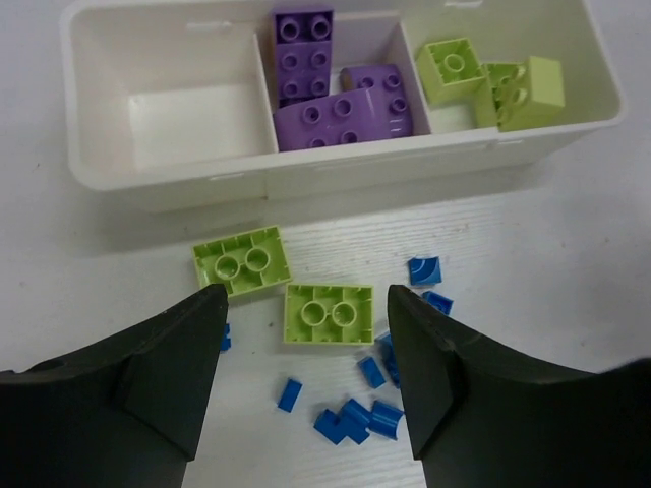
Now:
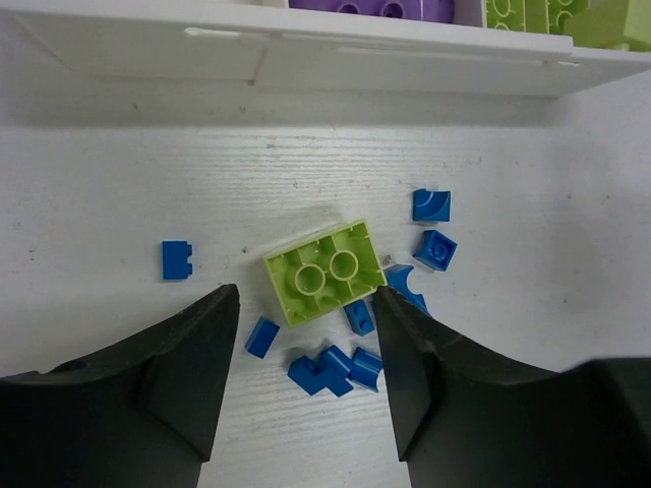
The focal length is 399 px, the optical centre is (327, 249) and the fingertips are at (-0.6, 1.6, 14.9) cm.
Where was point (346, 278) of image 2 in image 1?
[345, 324]
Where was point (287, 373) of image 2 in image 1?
[314, 426]
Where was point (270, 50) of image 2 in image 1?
[267, 178]
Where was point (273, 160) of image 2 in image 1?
[287, 251]
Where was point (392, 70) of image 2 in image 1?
[367, 173]
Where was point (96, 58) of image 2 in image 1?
[158, 203]
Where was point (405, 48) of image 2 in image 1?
[364, 160]
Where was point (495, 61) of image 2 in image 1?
[443, 153]
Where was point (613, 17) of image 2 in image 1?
[527, 107]
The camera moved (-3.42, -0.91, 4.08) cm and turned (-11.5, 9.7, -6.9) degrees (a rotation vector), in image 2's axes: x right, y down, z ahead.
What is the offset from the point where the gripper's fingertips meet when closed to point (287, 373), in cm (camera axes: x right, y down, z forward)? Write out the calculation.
In image 1: (314, 426)
Lens distortion: small
With the camera's turn undone = (314, 426) rotated by (11.5, -9.7, 6.9) degrees = (233, 333)
Disparity in x = 233 − 287 = -54 px
Pixels from centre = 233 − 327 = -94 px
Depth = (focal length × move right − pixels from centre × move ahead) ÷ disparity = (399 × (-3.42) − (-94) × 4.08) ÷ (-54) = (-1364.58 − (-383.52)) ÷ (-54) = -981.06 ÷ (-54) = 18.2 cm
Right of the camera = (x − centre x) × depth ÷ focal length = (287 − 327) × 18.2 ÷ 399 = -1.8 cm
Down from the camera = (y − centre y) × depth ÷ focal length = (373 − 249) × 18.2 ÷ 399 = 5.7 cm
From the fingertips = (right, down, depth) − fingertips = (-1.8, 5.7, 18.2) − (-0.6, 1.6, 14.9) = (-1.2, 4.1, 3.3) cm
Between the fingers? no
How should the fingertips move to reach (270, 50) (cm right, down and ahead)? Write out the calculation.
In image 1: (267, 178)
Lens distortion: small
With the camera's turn undone = (267, 178) rotated by (11.5, -9.7, 6.9) degrees = (205, 74)
Disparity in x = 205 − 270 = -65 px
Pixels from centre = 205 − 327 = -122 px
Depth = (focal length × move right − pixels from centre × move ahead) ÷ disparity = (399 × (-3.42) − (-122) × 4.08) ÷ (-65) = (-1364.58 − (-497.76)) ÷ (-65) = -866.82 ÷ (-65) = 13.3 cm
Right of the camera = (x − centre x) × depth ÷ focal length = (270 − 327) × 13.3 ÷ 399 = -1.9 cm
Down from the camera = (y − centre y) × depth ÷ focal length = (50 − 249) × 13.3 ÷ 399 = -6.6 cm
From the fingertips = (right, down, depth) − fingertips = (-1.9, -6.6, 13.3) − (-0.6, 1.6, 14.9) = (-1.3, -8.2, -1.6) cm
Between the fingers? no
